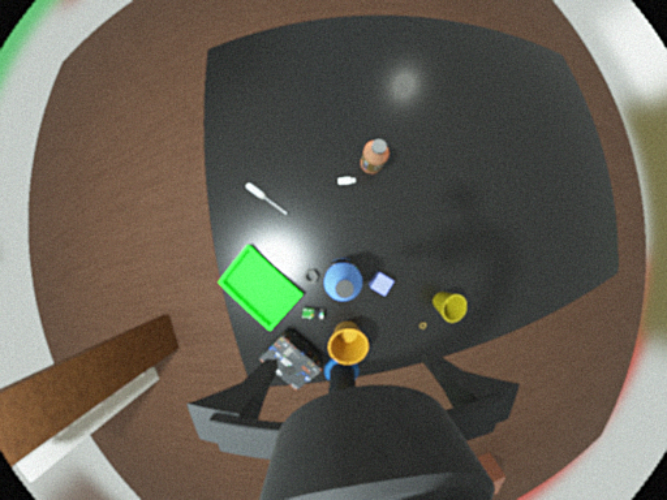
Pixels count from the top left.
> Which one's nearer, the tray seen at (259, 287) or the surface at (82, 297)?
tray seen at (259, 287)
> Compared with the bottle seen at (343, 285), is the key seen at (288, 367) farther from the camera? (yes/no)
Yes
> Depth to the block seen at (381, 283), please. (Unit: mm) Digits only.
547
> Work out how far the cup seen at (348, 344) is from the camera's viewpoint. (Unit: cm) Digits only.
58.2
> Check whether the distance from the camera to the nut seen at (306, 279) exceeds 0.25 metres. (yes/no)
Yes
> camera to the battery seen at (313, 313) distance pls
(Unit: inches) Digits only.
22.3
